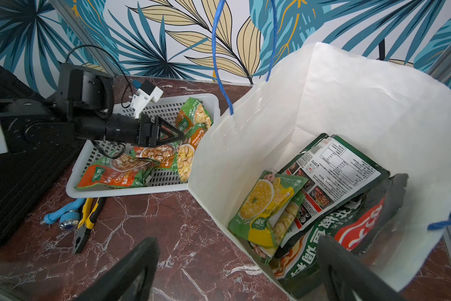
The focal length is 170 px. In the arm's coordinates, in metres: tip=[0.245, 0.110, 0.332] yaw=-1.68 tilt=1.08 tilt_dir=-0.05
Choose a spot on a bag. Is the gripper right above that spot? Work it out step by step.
Bag: pixel (351, 104)
Going straight down, the gripper lands at: (252, 267)
Offset right in the image ≈ 0.182 m
Offset up in the image ≈ 0.212 m
Image right, in the arm's axes = (cos(yaw), sin(yaw)) = (cos(-1.68), sin(-1.68)) = (-0.109, -0.994)
Image up, in the arm's axes = (-sin(yaw), cos(yaw)) = (0.994, -0.109)
Move = offset right * image right + offset up * image up = 0.182 * (-0.109, -0.994) + 0.212 * (0.994, -0.109) = (0.191, -0.204) m
Target = tip + move = (0.245, 0.110) + (0.191, -0.204) = (0.436, -0.094) m
Length of the move = sqrt(0.191^2 + (-0.204)^2) = 0.279 m
Lined up (within 0.02 m)? 0.279 >= 0.02, so no
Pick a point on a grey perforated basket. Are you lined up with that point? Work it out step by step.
Grey perforated basket: pixel (130, 192)
Going straight down, the gripper lands at: (252, 267)
Offset right in the image ≈ -0.250 m
Offset up in the image ≈ 0.118 m
Image right, in the arm's axes = (cos(yaw), sin(yaw)) = (cos(-1.68), sin(-1.68)) = (-0.109, -0.994)
Image up, in the arm's axes = (-sin(yaw), cos(yaw)) = (0.994, -0.109)
Move = offset right * image right + offset up * image up = -0.250 * (-0.109, -0.994) + 0.118 * (0.994, -0.109) = (0.145, 0.236) m
Target = tip + move = (0.245, 0.110) + (0.145, 0.236) = (0.390, 0.346) m
Length of the move = sqrt(0.145^2 + 0.236^2) = 0.277 m
Lined up (within 0.02 m)? 0.277 >= 0.02, so no
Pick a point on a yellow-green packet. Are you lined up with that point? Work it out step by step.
Yellow-green packet: pixel (265, 209)
Going straight down, the gripper lands at: (252, 267)
Offset right in the image ≈ 0.031 m
Offset up in the image ≈ 0.090 m
Image right, in the arm's axes = (cos(yaw), sin(yaw)) = (cos(-1.68), sin(-1.68)) = (-0.109, -0.994)
Image up, in the arm's axes = (-sin(yaw), cos(yaw)) = (0.994, -0.109)
Move = offset right * image right + offset up * image up = 0.031 * (-0.109, -0.994) + 0.090 * (0.994, -0.109) = (0.086, -0.041) m
Target = tip + move = (0.245, 0.110) + (0.086, -0.041) = (0.331, 0.069) m
Length of the move = sqrt(0.086^2 + (-0.041)^2) = 0.095 m
Lined up (within 0.02 m)? 0.095 >= 0.02, so no
